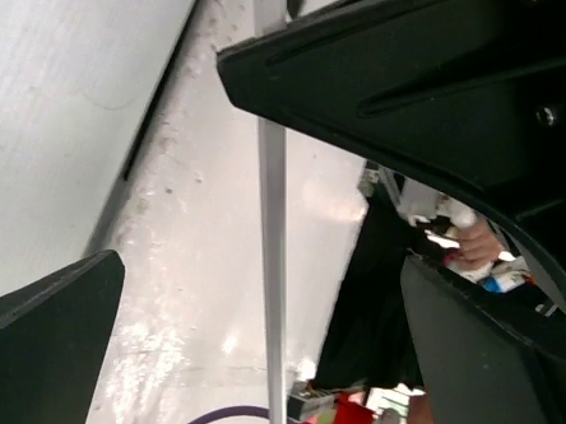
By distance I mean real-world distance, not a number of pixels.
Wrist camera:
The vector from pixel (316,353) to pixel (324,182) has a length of 12.9in.
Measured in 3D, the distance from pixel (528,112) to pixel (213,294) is 14.6in.
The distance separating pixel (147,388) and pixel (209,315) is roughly 3.4in.
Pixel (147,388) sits 15.4in from the camera.
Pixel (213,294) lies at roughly 17.8in from the camera.
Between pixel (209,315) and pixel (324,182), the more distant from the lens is pixel (324,182).
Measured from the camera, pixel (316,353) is 32.8in away.
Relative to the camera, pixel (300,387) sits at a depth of 31.6in.
